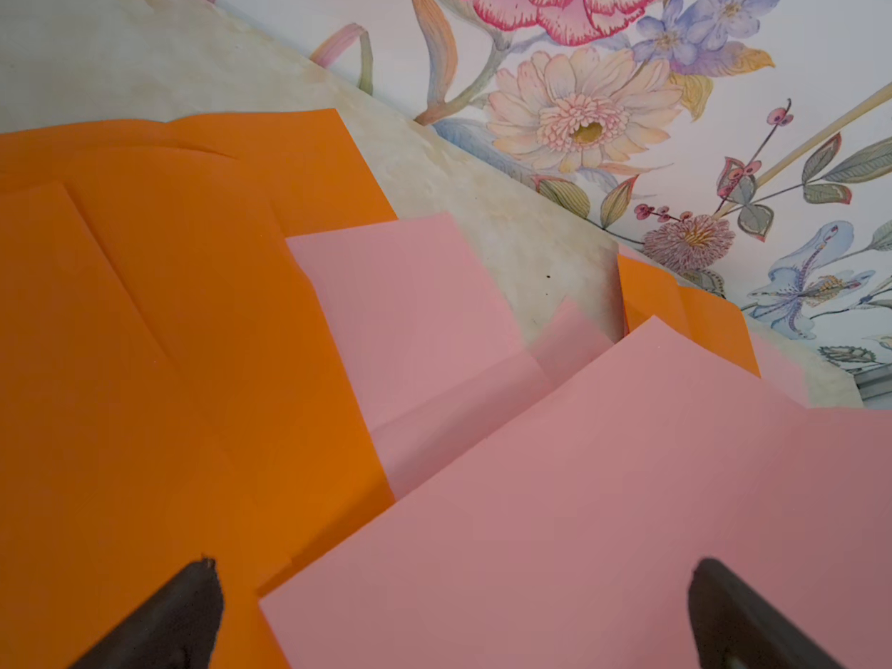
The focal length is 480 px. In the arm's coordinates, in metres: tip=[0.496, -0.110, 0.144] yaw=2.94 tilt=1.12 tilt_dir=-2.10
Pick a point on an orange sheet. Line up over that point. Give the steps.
Orange sheet: at (1, 383)
Spot straight below the gripper: (282, 610)
Gap right in the picture ≈ -0.106 m
Gap up in the picture ≈ 0.061 m
Picture right, in the arm's axes = (cos(yaw), sin(yaw)) = (cos(2.94), sin(2.94)) = (-0.980, 0.200)
Picture up, in the arm's axes = (-sin(yaw), cos(yaw)) = (-0.200, -0.980)
Move = gap right × picture right + gap up × picture up = -0.106 × (-0.980, 0.200) + 0.061 × (-0.200, -0.980) = (0.092, -0.081) m
Goal = tip + move = (0.496, -0.110) + (0.092, -0.081) = (0.588, -0.191) m
Distance to move = √(0.092² + (-0.081)²) = 0.123 m
Lined up to begin with (within 0.02 m)? 0.123 ≥ 0.02, so no
